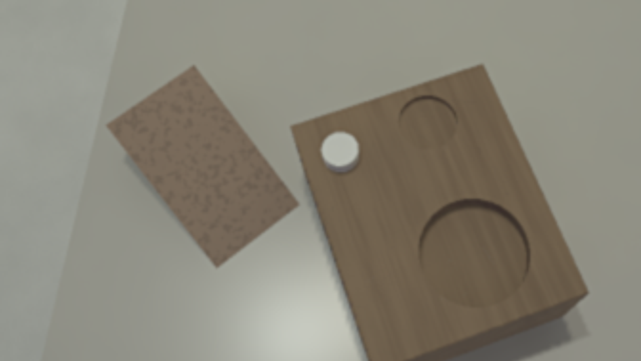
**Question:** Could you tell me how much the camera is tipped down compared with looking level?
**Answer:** 69°

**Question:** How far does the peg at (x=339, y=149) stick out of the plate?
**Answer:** 0.7 centimeters

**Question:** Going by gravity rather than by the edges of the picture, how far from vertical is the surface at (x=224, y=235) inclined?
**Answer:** 68°

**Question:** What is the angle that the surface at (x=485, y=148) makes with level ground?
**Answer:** 0°

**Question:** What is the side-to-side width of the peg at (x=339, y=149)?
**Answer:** 1.4 centimeters

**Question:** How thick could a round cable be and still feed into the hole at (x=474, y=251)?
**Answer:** 4.2 centimeters

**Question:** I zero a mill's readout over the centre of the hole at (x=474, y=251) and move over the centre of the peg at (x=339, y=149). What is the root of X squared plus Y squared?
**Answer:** 6.3 centimeters

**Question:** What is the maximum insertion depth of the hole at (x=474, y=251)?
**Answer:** 0.8 centimeters

